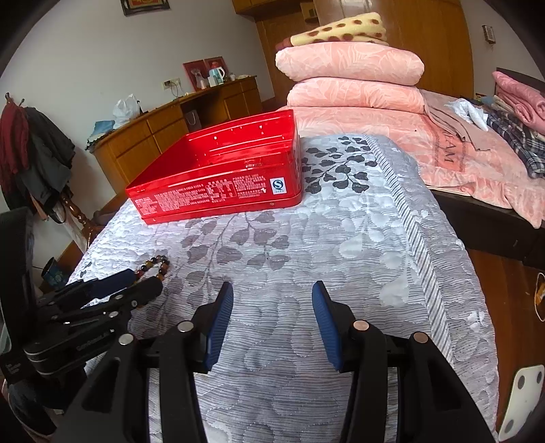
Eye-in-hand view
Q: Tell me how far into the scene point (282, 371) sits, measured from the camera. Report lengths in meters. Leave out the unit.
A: 0.116
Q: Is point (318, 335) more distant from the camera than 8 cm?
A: Yes.
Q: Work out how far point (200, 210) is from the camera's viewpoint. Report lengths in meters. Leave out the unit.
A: 0.253
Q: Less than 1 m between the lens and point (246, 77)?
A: No.
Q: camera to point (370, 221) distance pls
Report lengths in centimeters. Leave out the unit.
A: 19.5
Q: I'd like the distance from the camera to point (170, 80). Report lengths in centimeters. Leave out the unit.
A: 169.6
